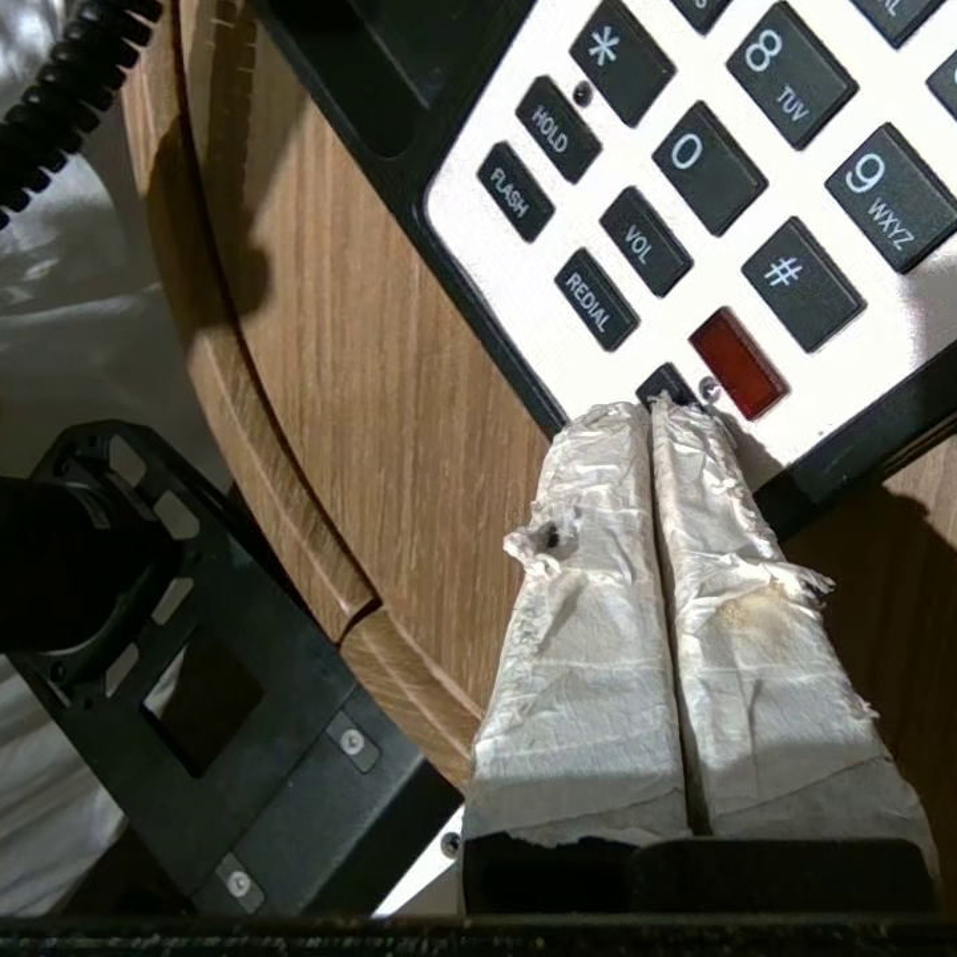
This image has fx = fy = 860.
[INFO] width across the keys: 1.1 centimeters
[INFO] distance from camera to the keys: 12.8 centimeters
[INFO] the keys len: 1.7 centimeters
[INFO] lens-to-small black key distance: 14.0 centimeters
